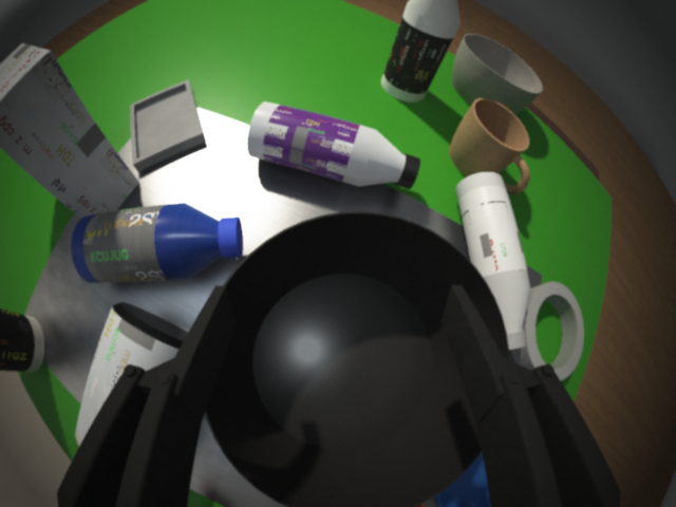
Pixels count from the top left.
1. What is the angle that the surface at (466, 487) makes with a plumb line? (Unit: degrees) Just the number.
90
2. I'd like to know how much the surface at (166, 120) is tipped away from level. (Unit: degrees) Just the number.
0
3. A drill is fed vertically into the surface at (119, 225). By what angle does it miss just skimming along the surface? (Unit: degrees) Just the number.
81
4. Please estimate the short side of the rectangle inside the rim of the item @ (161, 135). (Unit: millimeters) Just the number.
69
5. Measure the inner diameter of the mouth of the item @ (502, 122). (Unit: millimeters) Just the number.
67
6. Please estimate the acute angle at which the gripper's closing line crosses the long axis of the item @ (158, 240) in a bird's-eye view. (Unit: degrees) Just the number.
6
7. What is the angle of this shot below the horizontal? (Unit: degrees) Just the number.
70
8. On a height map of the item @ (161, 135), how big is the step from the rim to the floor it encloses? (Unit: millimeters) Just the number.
8
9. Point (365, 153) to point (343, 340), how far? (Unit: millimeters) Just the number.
147
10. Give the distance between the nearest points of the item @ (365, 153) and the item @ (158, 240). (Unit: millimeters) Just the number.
63
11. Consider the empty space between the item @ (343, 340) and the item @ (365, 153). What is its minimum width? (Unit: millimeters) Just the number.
62
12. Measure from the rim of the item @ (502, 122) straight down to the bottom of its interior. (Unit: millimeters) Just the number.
67
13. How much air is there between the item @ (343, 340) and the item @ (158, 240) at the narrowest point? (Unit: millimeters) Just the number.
27
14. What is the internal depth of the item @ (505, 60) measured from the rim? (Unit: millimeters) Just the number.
68
